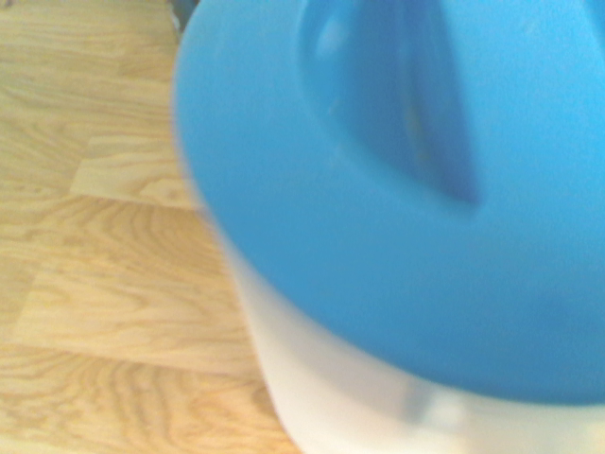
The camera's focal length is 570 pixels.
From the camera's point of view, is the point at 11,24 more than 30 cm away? Yep.
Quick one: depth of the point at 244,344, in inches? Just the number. 12.8
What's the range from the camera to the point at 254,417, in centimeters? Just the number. 30.7
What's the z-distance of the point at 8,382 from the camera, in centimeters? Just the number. 31.3
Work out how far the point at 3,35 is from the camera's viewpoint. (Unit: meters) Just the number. 0.430
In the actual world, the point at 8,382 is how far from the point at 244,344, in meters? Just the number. 0.128
